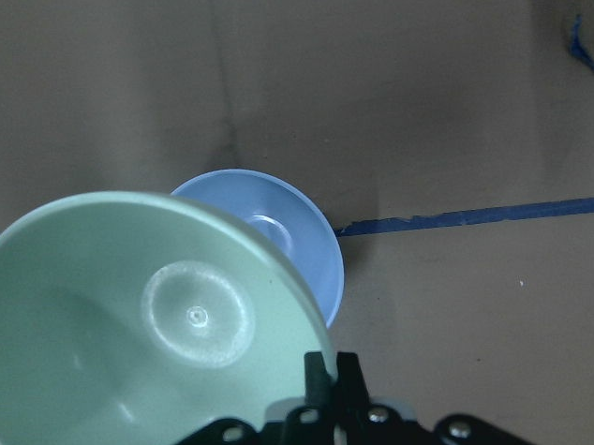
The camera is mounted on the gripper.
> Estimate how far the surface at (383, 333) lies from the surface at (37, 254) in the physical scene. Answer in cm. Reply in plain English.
The Euclidean distance from the surface at (37, 254) to the surface at (383, 333) measures 24.5 centimetres.
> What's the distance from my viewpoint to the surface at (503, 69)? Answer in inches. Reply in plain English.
The distance between the lens and the surface at (503, 69) is 10.8 inches.
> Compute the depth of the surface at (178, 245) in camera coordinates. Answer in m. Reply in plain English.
From where the picture was taken, the surface at (178, 245) is about 0.183 metres away.
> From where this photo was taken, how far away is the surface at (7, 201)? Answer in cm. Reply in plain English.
Relative to the camera, the surface at (7, 201) sits at a depth of 36.8 centimetres.
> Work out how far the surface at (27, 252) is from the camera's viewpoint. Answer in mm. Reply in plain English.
The z-distance from the camera to the surface at (27, 252) is 156 millimetres.
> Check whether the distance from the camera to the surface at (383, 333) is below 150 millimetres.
No.
